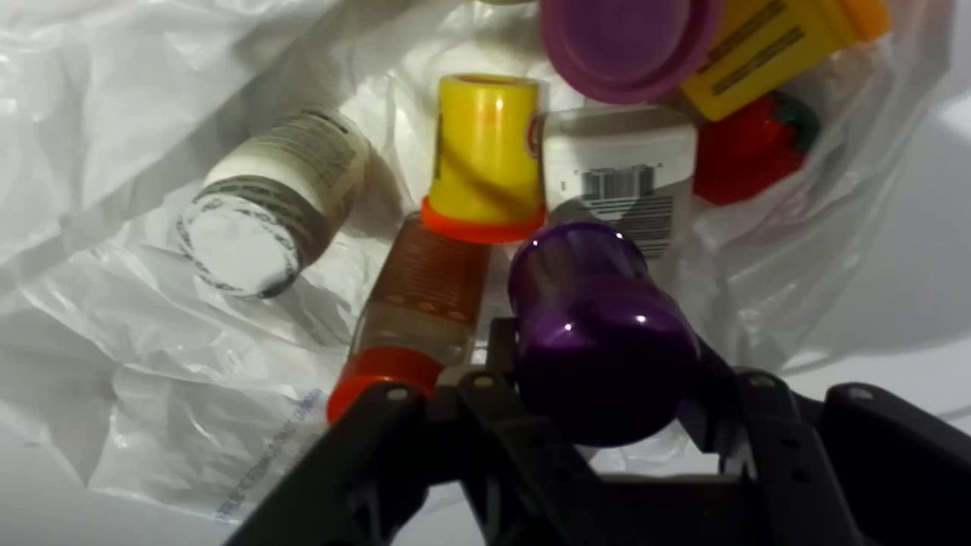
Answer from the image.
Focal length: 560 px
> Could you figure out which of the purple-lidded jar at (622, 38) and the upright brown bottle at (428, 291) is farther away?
The upright brown bottle.
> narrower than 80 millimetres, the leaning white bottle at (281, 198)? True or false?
True.
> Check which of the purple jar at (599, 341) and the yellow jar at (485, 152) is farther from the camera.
The yellow jar.
